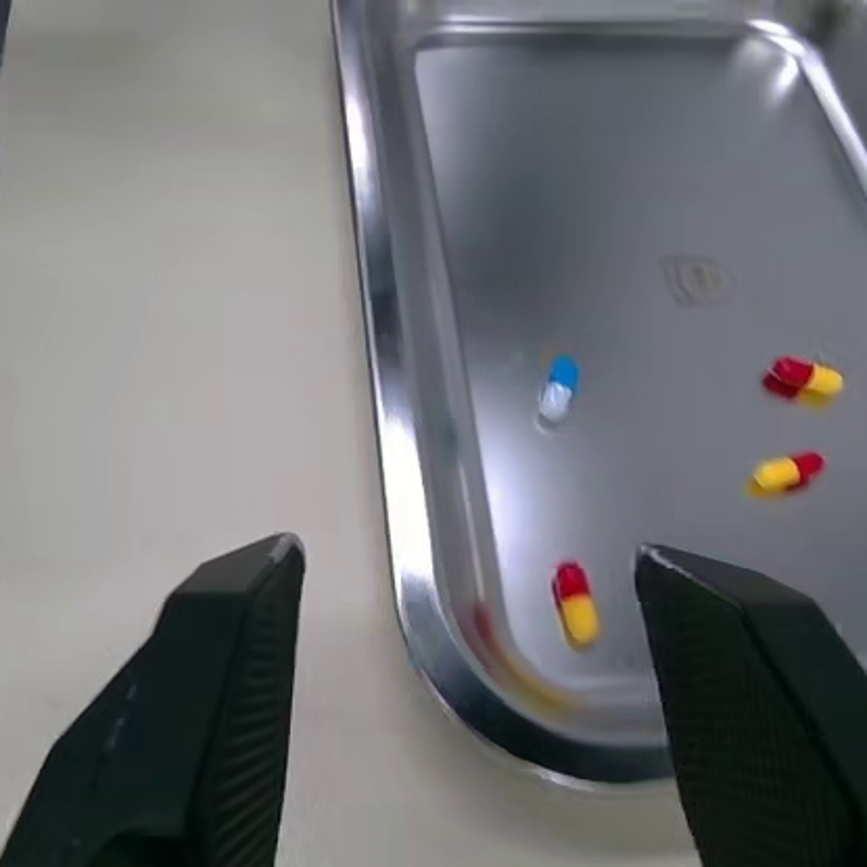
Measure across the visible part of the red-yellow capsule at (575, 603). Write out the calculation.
Actual size ≈ 2.3 cm
Endpoints: (564, 565), (588, 647)
Size in the image = √((588 − 564)² + (647 − 565)²) = 85 px
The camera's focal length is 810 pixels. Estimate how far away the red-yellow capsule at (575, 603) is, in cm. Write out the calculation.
Distance = focal length × actual size ÷ size in the image = 810 × 2.3 ÷ 85 = 21.9 cm
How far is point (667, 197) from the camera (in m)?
0.284
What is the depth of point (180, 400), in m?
0.239
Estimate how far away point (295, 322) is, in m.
0.254
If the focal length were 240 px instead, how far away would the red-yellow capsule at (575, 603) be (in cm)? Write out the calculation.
Distance = focal length × actual size ÷ size in the image = 240 × 2.3 ÷ 85 = 6.5 cm
